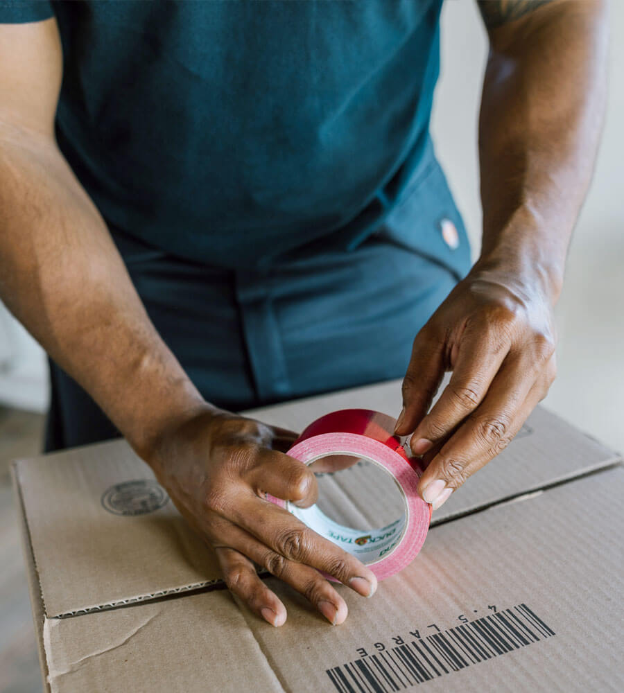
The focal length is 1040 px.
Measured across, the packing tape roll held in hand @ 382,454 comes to 11.8 centimeters.
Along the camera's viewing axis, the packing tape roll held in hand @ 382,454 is 70.7 centimeters out.
